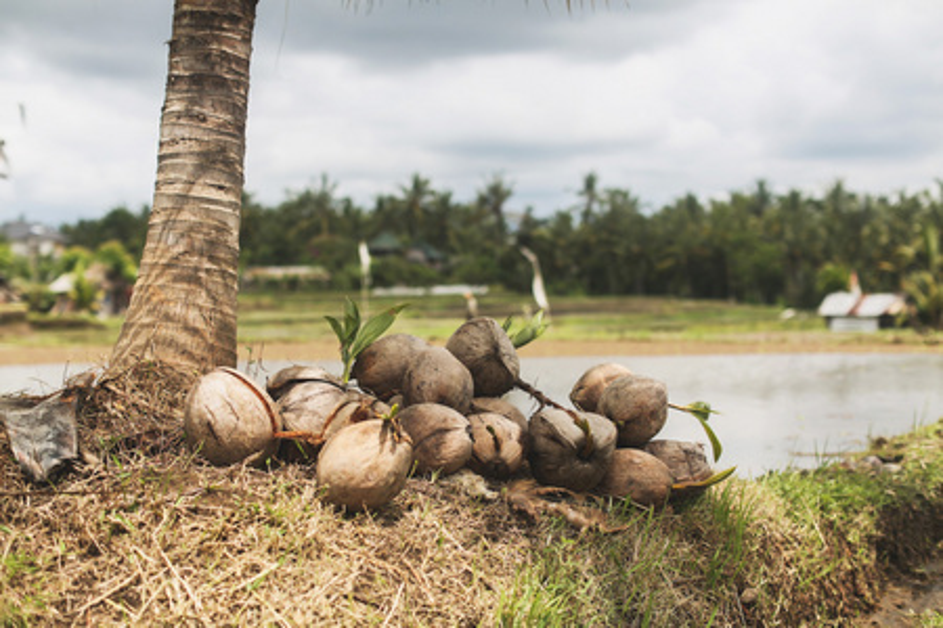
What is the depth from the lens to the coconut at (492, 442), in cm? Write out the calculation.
Edges: (496, 413), (496, 480)
Real size parallel to the image plane ≈ 25.7 cm
Apparent size = 480 − 413 = 67 px
Focal length ≈ 810 px
Distance = focal length × real size / apparent size = 810 × 25.7 / 67 = 310.7 cm
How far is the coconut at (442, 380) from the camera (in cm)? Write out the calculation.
Edges: (402, 380), (473, 381)
Real size parallel to the image plane ≈ 28.2 cm
Apparent size = √((473 − 402)² + (381 − 380)²) = 71 px
Distance = focal length × real size / apparent size = 810 × 28.2 / 71 = 321.7 cm
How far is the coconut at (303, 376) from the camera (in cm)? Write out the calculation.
Edges: (266, 390), (336, 376)
Real size parallel to the image plane ≈ 28.7 cm
Apparent size = √((336 − 266)² + (390 − 376)²) = 71 px
Distance = focal length × real size / apparent size = 810 × 28.7 / 71 = 327.4 cm
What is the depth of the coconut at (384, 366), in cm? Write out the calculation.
Edges: (411, 334), (374, 395)
Real size parallel to the image plane ≈ 30.2 cm
Apparent size = √((411 − 374)² + (395 − 334)²) = 71 px
Distance = focal length × real size / apparent size = 810 × 30.2 / 71 = 344.5 cm
